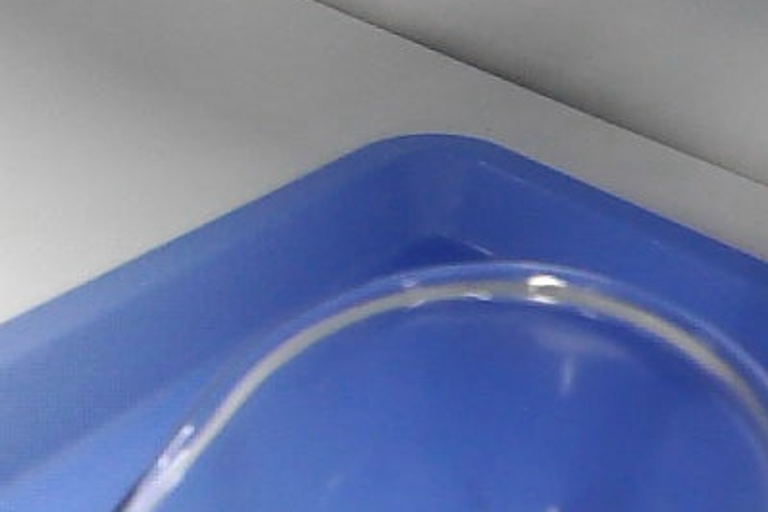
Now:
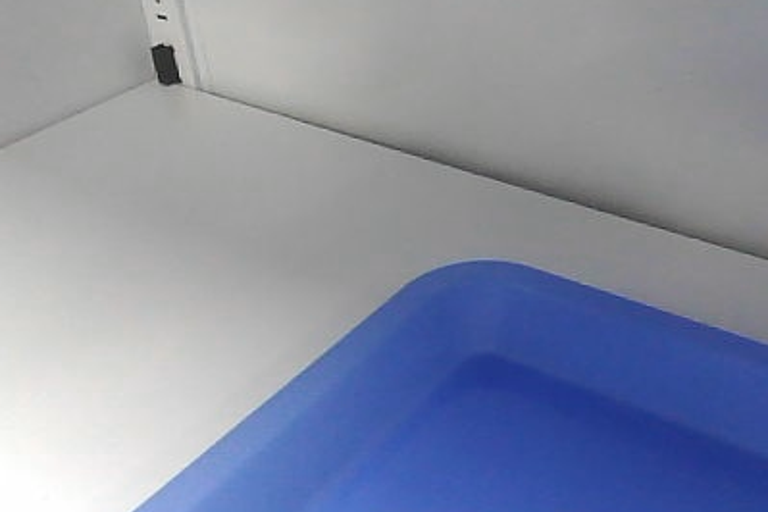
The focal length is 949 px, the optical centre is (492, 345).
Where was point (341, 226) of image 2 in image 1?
[314, 96]
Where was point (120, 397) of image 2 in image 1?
[34, 229]
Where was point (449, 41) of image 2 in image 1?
out of view
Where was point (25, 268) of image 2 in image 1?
out of view
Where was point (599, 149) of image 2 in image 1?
[602, 48]
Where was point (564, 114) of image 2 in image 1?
[570, 5]
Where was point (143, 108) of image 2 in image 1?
out of view
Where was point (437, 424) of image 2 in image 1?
hidden
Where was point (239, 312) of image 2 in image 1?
[184, 165]
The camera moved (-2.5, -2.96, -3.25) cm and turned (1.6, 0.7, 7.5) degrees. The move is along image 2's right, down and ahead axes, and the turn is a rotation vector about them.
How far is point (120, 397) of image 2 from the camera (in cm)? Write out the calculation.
In image 1: (34, 229)
Lens distortion: small
With the camera's turn undone = (34, 229) rotated by (-1.6, -0.7, -7.5) degrees = (11, 317)
Parallax in x = 11 - 120 = -109 px
Pixels from centre = 11 - 492 = -481 px
Depth = (focal length × move right - pixels from centre × move ahead) / parallax = (949 × (-2.5) - (-481) × (-3.25)) / (-109) = (-2372.5 - 1563.25) / (-109) = -3935.75 / (-109) = 36.1 cm
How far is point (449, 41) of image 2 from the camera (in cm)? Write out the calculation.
In image 1: out of view, so can't triangulate
Depth by eye ≈ 47.0 cm
